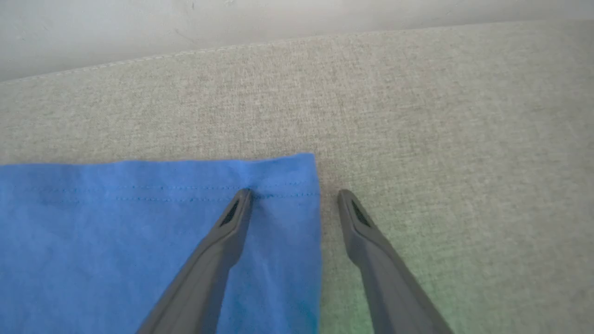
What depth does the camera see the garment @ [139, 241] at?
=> 10.5 centimeters
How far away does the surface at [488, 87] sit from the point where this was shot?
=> 12.6 centimeters
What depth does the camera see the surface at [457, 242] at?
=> 9.9 centimeters
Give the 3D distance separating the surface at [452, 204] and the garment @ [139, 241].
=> 14.6 centimeters
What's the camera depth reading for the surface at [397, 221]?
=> 10.3 centimeters
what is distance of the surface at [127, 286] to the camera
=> 9.8 centimeters
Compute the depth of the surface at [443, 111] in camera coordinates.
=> 12.2 centimeters
